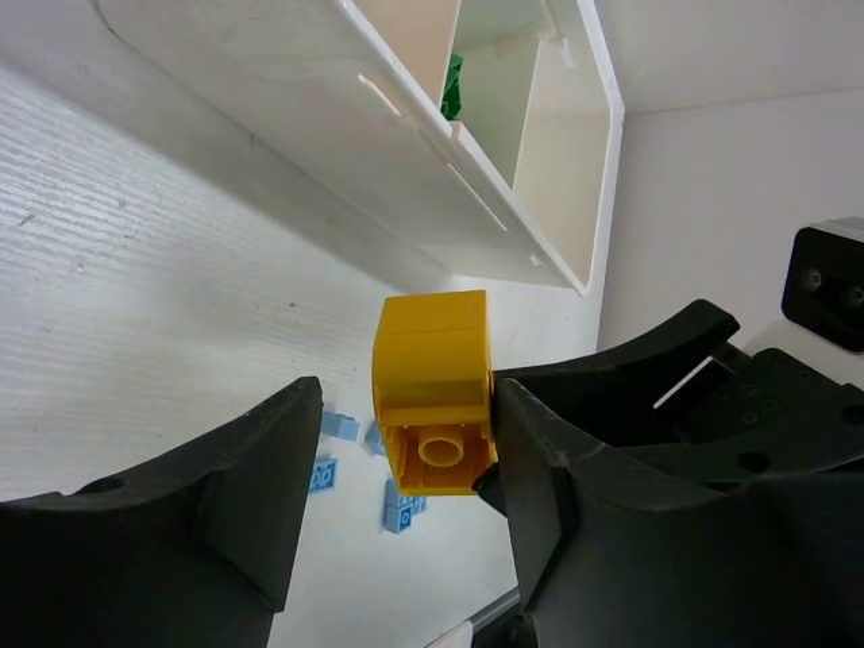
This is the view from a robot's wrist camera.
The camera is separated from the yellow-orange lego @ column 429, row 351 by 14.1 cm.
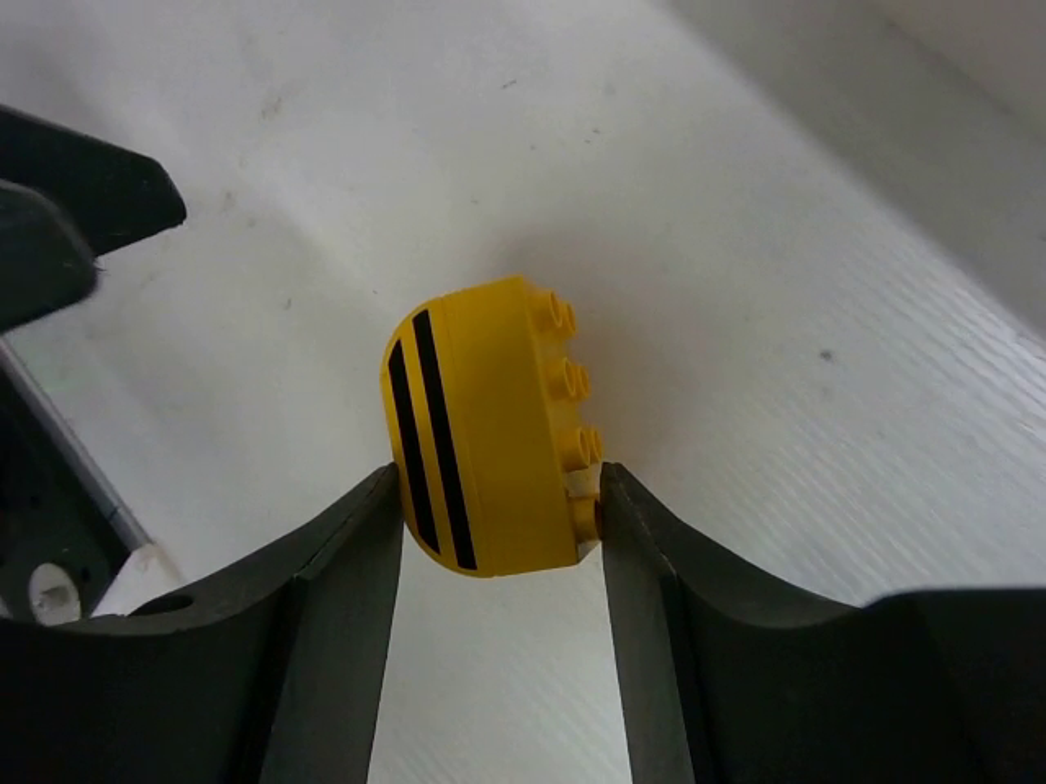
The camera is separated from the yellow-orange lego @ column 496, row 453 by 13.7 cm.
